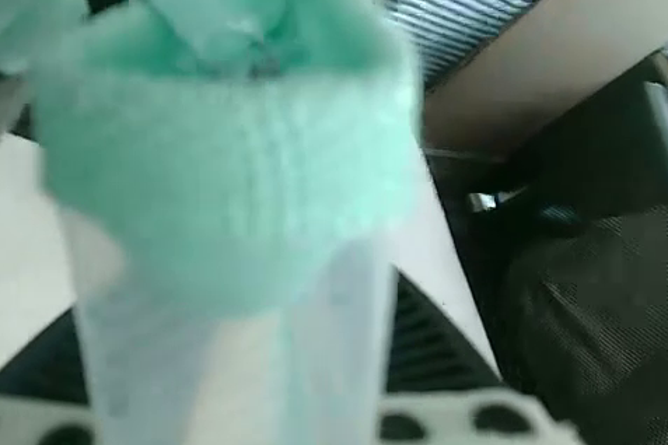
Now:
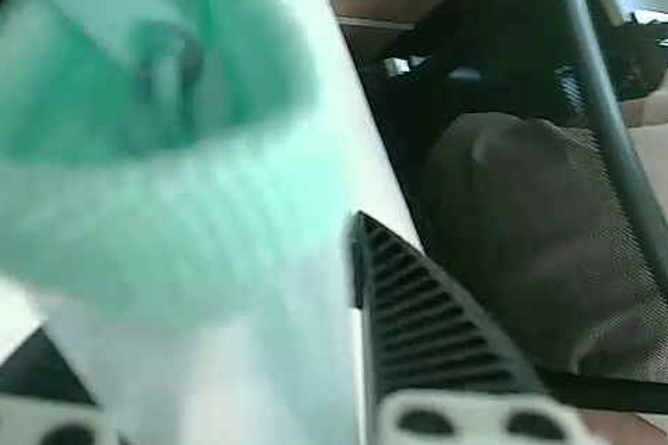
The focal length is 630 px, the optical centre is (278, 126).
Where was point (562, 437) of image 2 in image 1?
on the gripper
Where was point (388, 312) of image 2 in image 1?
on the gripper
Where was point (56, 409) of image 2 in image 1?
on the gripper
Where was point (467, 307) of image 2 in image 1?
on the gripper
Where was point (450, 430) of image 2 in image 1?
on the gripper
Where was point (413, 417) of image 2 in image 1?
on the gripper
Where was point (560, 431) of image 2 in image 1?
on the gripper
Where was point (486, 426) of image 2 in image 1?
on the gripper
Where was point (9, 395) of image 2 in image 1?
on the gripper
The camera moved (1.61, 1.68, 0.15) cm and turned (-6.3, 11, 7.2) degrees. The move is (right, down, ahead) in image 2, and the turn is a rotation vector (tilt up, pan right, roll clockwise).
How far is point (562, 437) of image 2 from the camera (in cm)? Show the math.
In image 1: it moves with the camera, so can't triangulate
Depth by eye ≈ 7.2 cm
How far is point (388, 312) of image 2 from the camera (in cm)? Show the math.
In image 1: it moves with the camera, so can't triangulate
Depth by eye ≈ 10.0 cm
